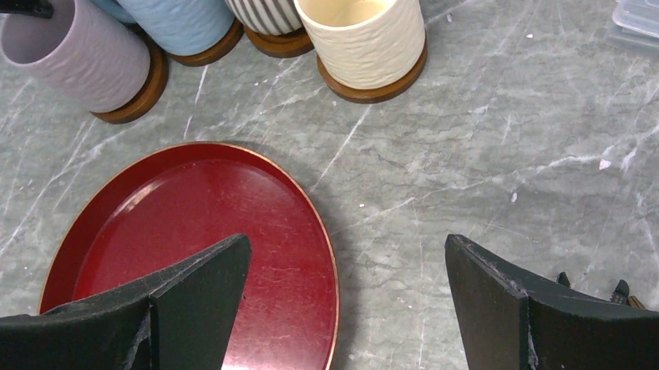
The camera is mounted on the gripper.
Q: Measured only along the gripper's pointing direction, how far away from the fingertips is the brown coaster at (387,93)?
A: 8.2 inches
Q: How far are you from the cream mug at (365,30)? Measure from the fingertips.
A: 7.2 inches
Q: What lateral correction lines the TCP up with the brown coaster at (387,93)?
A: 1.2 inches right
